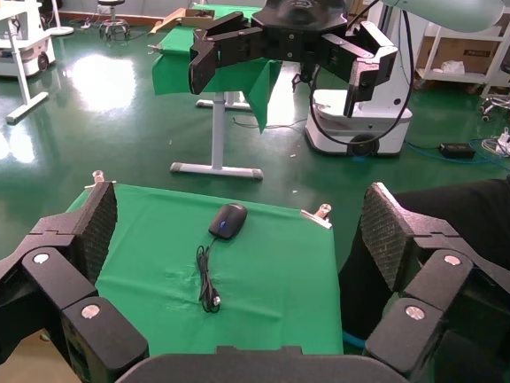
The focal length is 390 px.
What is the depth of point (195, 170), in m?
2.074
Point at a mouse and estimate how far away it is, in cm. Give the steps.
Pixel: (228, 220)
Endpoints: (217, 213), (240, 229)
Span in the image = sqrt((240 - 217)**2 + (229 - 213)**2) = 28 px
Actual span ~ 5.9 cm
Depth = focal length * actual span / span in the image = 390 * 5.9 / 28 = 82.2 cm
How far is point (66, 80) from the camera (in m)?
3.159
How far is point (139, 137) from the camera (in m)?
2.415
